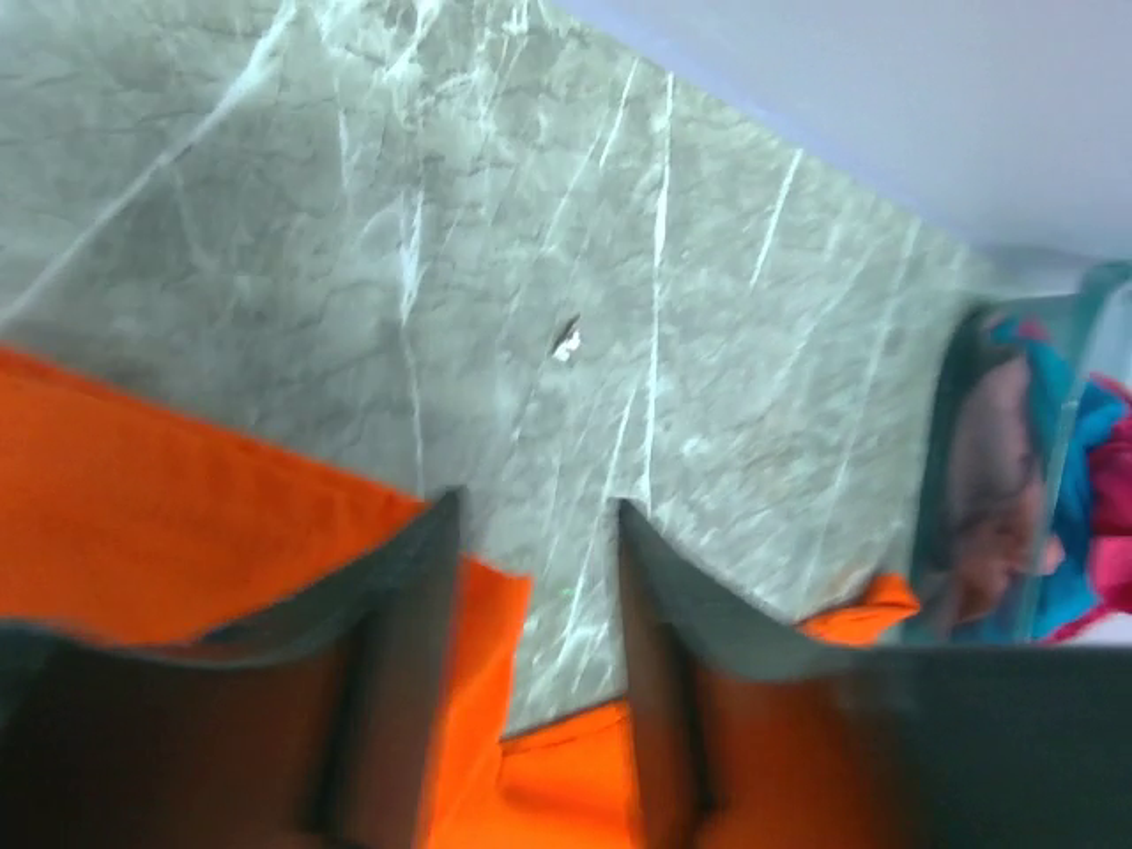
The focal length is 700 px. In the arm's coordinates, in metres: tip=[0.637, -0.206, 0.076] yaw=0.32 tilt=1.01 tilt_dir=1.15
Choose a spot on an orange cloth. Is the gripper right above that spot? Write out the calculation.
Orange cloth: pixel (160, 526)
Where the gripper would land: (403, 468)
Offset right in the image ≈ -0.061 m
Offset up in the image ≈ 0.000 m
Image right, in the arm's axes = (cos(yaw), sin(yaw)) = (cos(0.32), sin(0.32)) = (0.949, 0.315)
Image up, in the arm's axes = (-sin(yaw), cos(yaw)) = (-0.315, 0.949)
Move = offset right * image right + offset up * image up = -0.061 * (0.949, 0.315) + 0.000 * (-0.315, 0.949) = (-0.058, -0.019) m
New position = tip + move = (0.637, -0.206) + (-0.058, -0.019) = (0.579, -0.225) m
Length of the move = sqrt((-0.058)^2 + (-0.019)^2) = 0.061 m
Lined up (within 0.02 m)? 0.061 >= 0.02, so no
